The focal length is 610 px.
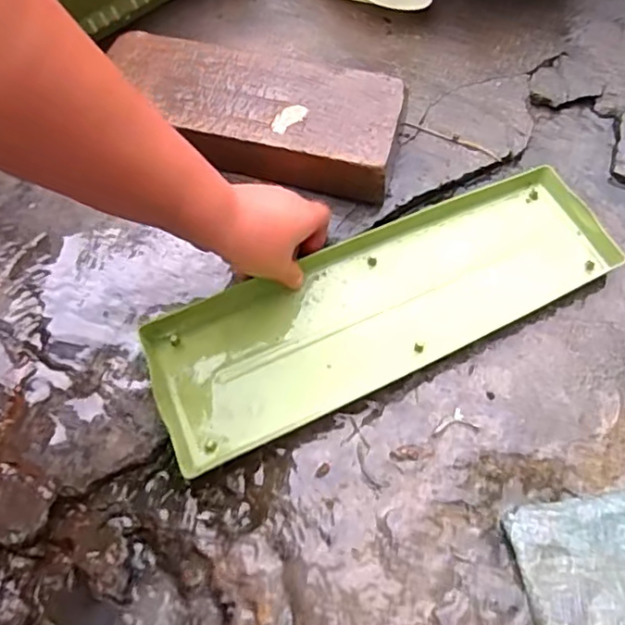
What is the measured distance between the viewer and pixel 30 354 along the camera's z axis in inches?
21.06

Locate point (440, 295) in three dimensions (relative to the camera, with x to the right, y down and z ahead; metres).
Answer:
(0.115, -0.017, 0.544)

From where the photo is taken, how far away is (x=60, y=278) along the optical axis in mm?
554

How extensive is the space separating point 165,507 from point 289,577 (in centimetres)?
10.9

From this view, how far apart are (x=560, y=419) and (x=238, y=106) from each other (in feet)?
1.272

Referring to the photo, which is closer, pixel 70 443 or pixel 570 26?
pixel 70 443

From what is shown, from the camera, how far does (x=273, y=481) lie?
50.3 cm

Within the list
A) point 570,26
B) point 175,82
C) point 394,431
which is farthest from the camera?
point 570,26

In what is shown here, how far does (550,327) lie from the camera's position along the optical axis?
532 millimetres

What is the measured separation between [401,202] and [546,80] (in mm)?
244

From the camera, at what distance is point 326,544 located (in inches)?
18.87

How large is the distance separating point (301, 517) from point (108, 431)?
16.3 centimetres

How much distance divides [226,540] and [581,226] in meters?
0.408

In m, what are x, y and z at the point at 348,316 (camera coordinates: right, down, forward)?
(0.033, 0.000, 0.538)

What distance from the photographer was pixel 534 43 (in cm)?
66.0

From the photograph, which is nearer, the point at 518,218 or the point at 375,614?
the point at 375,614

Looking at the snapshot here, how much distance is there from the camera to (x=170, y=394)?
1.681 ft

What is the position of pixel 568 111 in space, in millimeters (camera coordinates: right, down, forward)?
(287, -223, 635)

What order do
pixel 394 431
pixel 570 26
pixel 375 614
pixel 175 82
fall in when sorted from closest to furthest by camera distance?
pixel 375 614 → pixel 394 431 → pixel 175 82 → pixel 570 26

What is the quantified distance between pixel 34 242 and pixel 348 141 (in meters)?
0.296

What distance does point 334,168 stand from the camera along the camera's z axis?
526mm

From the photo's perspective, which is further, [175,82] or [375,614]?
[175,82]

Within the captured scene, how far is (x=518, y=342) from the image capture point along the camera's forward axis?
52.8cm
